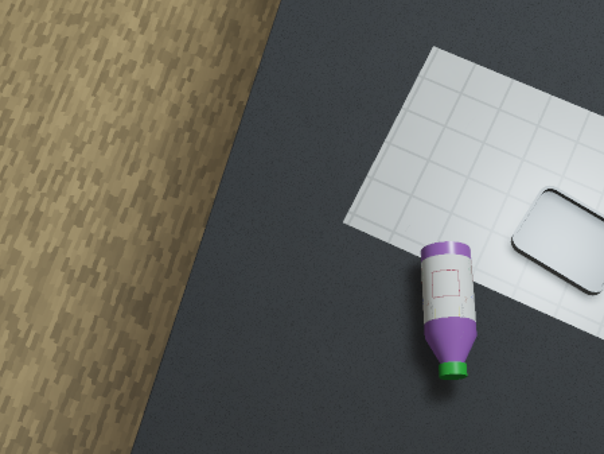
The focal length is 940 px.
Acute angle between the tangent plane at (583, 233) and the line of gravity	90 degrees
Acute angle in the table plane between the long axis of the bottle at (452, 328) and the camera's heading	3 degrees
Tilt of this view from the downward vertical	22 degrees
